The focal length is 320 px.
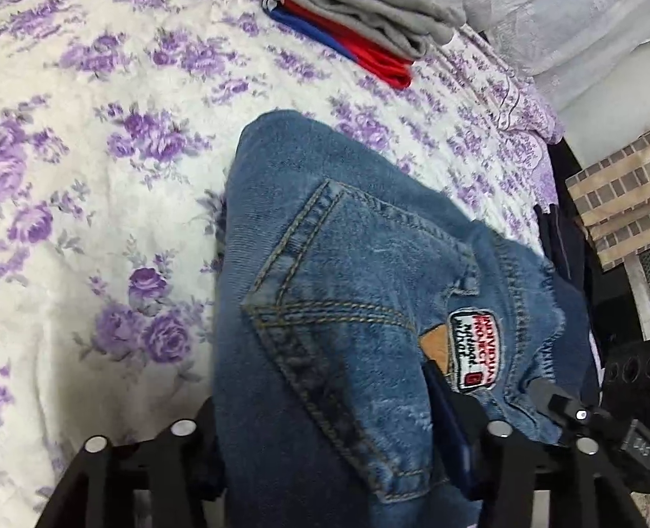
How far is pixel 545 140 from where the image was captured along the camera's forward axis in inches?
28.18

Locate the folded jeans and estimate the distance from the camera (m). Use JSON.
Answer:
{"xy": [344, 322], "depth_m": 0.087}

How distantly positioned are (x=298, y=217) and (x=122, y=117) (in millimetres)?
120

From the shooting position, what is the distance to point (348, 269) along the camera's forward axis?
0.317 feet

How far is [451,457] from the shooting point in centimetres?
6.9

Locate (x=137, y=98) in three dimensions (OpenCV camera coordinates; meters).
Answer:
(-0.107, -0.096, 0.139)

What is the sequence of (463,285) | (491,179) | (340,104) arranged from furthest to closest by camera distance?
1. (491,179)
2. (340,104)
3. (463,285)

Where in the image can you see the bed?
(36,209)

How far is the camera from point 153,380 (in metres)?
0.100

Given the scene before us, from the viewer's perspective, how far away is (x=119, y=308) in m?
0.102

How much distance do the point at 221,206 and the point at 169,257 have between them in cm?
3.9

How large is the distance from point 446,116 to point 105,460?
526mm

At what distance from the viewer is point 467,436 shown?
68 millimetres

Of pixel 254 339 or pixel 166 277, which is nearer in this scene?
pixel 254 339

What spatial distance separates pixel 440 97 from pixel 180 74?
43.4 centimetres

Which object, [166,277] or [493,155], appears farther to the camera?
[493,155]

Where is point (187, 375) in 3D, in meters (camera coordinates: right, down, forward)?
(-0.054, 0.042, 0.109)

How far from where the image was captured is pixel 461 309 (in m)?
0.135

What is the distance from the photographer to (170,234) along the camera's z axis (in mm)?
128
